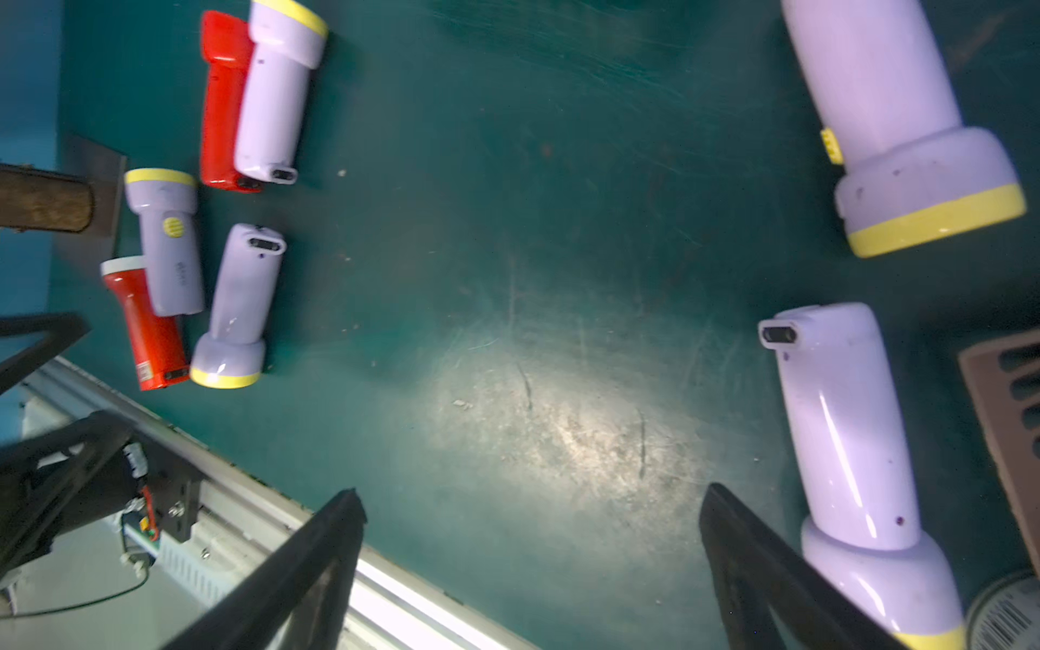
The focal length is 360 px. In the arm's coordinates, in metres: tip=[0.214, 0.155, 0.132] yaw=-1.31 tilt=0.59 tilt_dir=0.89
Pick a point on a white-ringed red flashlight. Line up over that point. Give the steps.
White-ringed red flashlight: pixel (143, 320)
Spot straight below the gripper: (607, 409)
Offset right in the image ~ -0.406 m
Offset up in the image ~ 0.043 m
Image right, in the arm's axes = (cos(yaw), sin(yaw)) = (cos(-1.31), sin(-1.31)) = (0.258, -0.966)
Image up, in the arm's axes = (-sin(yaw), cos(yaw)) = (0.966, 0.258)
Move = offset right * image right + offset up * image up = -0.406 * (0.258, -0.966) + 0.043 * (0.966, 0.258) = (-0.063, 0.403) m
Target = tip + move = (0.214, 0.155) + (-0.063, 0.403) = (0.151, 0.558) m
Distance to move = sqrt((-0.063)**2 + 0.403**2) = 0.408 m
Lined up before the move (within 0.02 m)? 0.408 >= 0.02, so no
